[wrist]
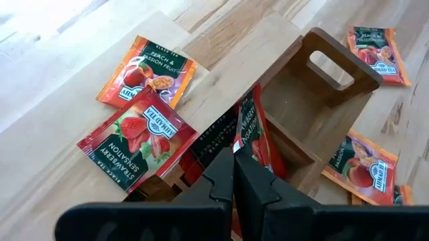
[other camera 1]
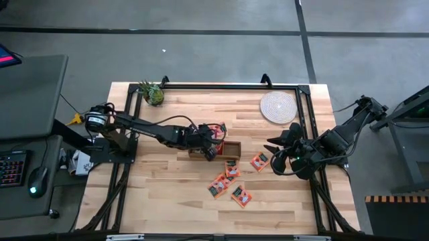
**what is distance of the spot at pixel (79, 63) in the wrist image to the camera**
Roughly 0.203 metres

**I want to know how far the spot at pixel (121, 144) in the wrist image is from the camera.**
Roughly 0.178 metres

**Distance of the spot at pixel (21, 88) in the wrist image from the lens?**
Roughly 0.188 metres

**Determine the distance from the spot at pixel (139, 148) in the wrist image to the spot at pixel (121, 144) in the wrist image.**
Roughly 0.015 metres

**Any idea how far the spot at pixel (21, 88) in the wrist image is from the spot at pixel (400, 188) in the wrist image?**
Roughly 0.360 metres

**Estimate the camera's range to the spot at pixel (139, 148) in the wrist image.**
Roughly 0.180 metres

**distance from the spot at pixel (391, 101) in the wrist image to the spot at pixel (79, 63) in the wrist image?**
Roughly 0.330 metres

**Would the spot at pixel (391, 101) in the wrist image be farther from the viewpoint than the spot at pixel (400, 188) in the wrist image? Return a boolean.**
True

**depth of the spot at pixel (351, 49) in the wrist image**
Roughly 0.251 metres

